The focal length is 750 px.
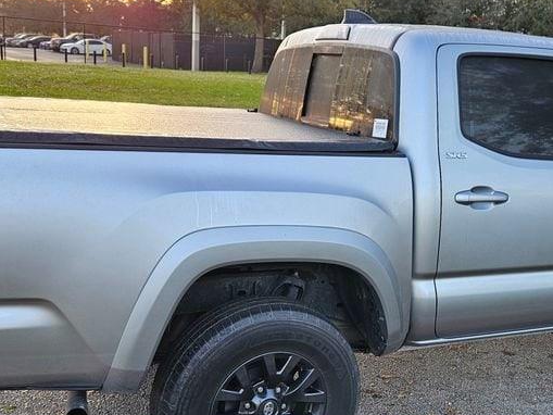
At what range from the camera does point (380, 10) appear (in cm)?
3673

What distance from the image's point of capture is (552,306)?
3.45 metres

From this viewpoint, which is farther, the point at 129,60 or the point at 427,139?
the point at 129,60

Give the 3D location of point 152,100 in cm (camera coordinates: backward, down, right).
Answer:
(-1592, -218, -250)

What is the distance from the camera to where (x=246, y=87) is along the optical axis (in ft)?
72.4

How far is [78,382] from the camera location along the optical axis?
9.02ft

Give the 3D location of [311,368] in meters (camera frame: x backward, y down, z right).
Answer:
(-2.93, 0.63, 0.14)

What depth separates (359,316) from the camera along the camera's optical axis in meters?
3.24

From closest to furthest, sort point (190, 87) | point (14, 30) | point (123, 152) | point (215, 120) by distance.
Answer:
point (123, 152) → point (215, 120) → point (190, 87) → point (14, 30)

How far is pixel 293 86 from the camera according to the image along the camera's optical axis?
4.24 metres

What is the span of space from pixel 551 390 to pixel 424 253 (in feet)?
5.31

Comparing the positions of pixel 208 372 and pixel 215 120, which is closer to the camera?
pixel 208 372

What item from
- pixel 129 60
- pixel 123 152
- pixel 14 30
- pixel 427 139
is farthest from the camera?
pixel 14 30

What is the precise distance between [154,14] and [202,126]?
2488 inches

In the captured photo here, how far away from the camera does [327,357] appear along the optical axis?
2.92 m

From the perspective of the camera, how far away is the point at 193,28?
37.2 m

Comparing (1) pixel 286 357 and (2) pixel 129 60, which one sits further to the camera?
(2) pixel 129 60

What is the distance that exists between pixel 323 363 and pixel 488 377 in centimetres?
176

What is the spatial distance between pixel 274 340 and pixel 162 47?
43.0 m

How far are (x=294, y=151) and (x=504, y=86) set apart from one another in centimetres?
116

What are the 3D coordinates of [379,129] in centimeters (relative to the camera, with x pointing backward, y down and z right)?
(-317, -33, 44)

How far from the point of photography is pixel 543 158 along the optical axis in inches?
133

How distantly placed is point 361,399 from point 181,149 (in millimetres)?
1935
